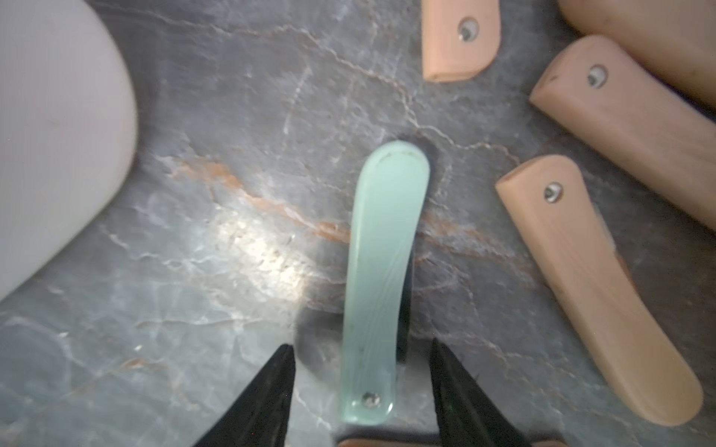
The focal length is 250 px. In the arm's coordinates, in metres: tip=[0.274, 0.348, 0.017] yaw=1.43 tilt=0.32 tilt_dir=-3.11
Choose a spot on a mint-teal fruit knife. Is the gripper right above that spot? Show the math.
Mint-teal fruit knife: pixel (381, 270)
Going straight down, the gripper lands at: (359, 361)
Offset right in the image ≈ 0.008 m
Offset up in the image ≈ 0.035 m
Image right, in the arm's axes = (cos(yaw), sin(yaw)) = (cos(1.43), sin(1.43)) = (0.140, 0.990)
Image up, in the arm's axes = (-sin(yaw), cos(yaw)) = (-0.990, 0.140)
Move = offset right × image right + offset up × image up = 0.008 × (0.140, 0.990) + 0.035 × (-0.990, 0.140) = (-0.034, 0.013) m
Target = tip + move = (0.274, 0.348) + (-0.034, 0.013) = (0.240, 0.361) m
Distance to move = √((-0.034)² + 0.013²) = 0.036 m
Lined up (within 0.02 m)? 0.036 ≥ 0.02, so no
